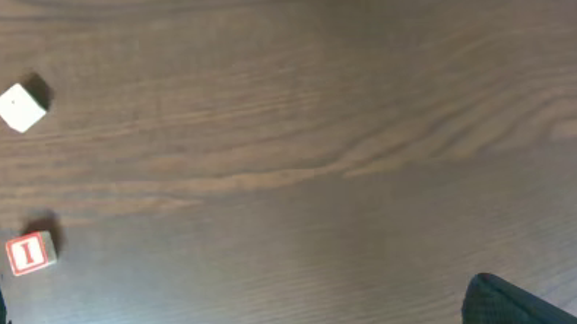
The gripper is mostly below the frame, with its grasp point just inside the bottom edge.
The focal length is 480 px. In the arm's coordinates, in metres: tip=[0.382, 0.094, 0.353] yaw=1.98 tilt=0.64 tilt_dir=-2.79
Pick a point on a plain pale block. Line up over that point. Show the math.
Plain pale block: pixel (16, 105)
Where the gripper would land: (211, 254)
Gap right in the image: about -0.181 m
Gap up in the image: about 0.132 m
Image right, in the arm's axes = (cos(yaw), sin(yaw)) = (cos(1.98), sin(1.98)) = (-0.398, 0.917)
Image up, in the arm's axes = (-sin(yaw), cos(yaw)) = (-0.917, -0.398)
Move = gap right * image right + gap up * image up = -0.181 * (-0.398, 0.917) + 0.132 * (-0.917, -0.398) = (-0.049, -0.219) m
Goal = tip + move = (0.382, 0.094) + (-0.049, -0.219) = (0.333, -0.125) m
Length of the move = sqrt((-0.049)^2 + (-0.219)^2) = 0.224 m
Lined up before moving (within 0.02 m)? 0.224 >= 0.02, so no
